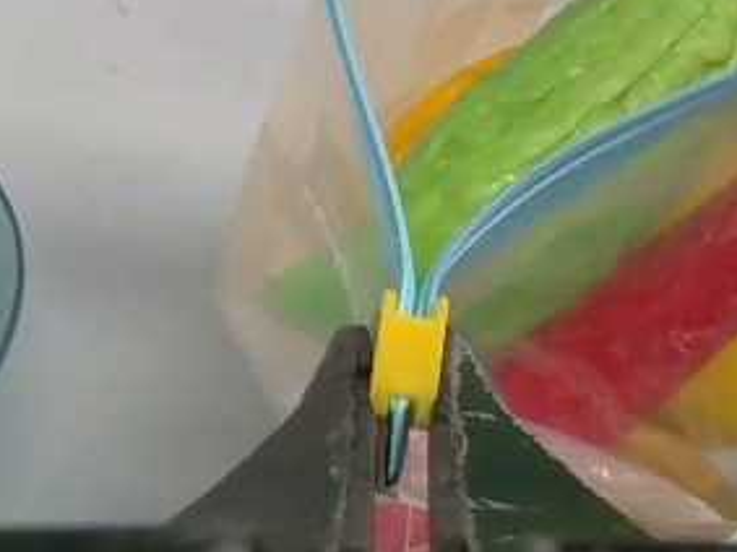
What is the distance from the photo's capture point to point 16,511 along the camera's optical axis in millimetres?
342

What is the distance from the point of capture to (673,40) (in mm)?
200

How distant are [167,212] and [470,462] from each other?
0.33 meters

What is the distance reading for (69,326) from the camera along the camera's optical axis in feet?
1.25

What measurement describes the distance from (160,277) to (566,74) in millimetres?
237

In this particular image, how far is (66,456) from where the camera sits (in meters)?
0.35

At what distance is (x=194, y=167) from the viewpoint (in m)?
0.43

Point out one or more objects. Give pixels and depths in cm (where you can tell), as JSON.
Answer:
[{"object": "bag", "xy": [300, 227]}, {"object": "green vegetable", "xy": [618, 71], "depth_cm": 19.5}, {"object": "red chili", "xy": [722, 266], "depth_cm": 19.9}, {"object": "zipper", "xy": [407, 352], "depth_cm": 12.7}]

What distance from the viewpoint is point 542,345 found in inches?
7.72

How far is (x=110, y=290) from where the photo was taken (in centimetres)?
39.2

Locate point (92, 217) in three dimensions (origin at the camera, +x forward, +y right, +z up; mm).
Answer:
(411, -110, 24)

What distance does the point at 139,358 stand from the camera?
377 mm

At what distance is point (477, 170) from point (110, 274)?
24.2cm

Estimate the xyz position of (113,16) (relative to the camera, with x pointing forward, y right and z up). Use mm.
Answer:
(476, -119, 121)

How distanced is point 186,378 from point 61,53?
0.18 m
